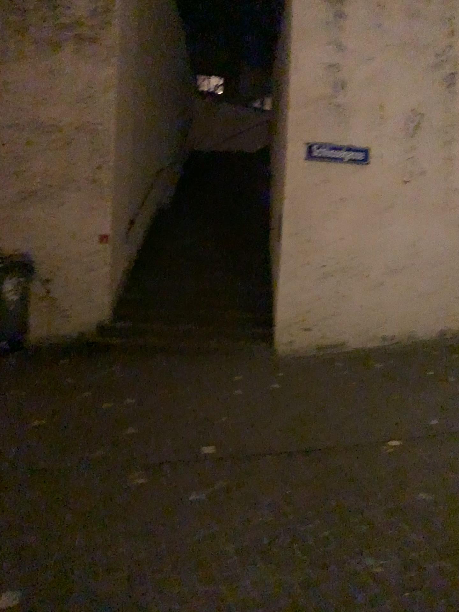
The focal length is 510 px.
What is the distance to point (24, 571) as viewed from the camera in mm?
2295

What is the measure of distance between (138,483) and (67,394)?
80.7 inches

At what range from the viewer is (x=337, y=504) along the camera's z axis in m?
2.95

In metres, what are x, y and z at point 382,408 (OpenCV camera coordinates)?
(1.42, 1.01, 4.68)

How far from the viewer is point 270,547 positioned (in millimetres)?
2508

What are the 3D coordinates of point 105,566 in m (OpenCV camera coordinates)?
(-0.57, 1.24, 2.35)

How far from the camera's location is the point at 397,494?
3.08m

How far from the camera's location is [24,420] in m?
4.33

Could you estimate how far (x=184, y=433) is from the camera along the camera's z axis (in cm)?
412

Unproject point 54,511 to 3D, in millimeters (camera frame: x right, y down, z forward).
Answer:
(-972, 1188, 2842)

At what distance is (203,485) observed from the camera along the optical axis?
126 inches

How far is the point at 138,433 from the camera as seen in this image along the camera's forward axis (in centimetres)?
410

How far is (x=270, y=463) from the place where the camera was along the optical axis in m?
3.54

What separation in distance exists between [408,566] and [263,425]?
200 centimetres

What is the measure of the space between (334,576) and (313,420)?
2.15 meters
